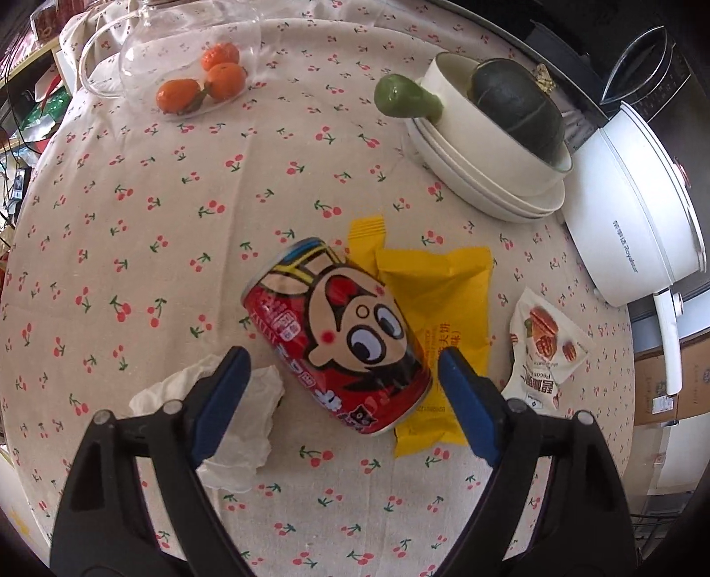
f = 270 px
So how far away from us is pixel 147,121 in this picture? 16.7cm
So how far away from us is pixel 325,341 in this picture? 10.3cm
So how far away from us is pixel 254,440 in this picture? 10.8cm
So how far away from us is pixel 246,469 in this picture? 10.0cm
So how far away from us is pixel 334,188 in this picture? 18.1cm
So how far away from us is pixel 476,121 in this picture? 14.1cm
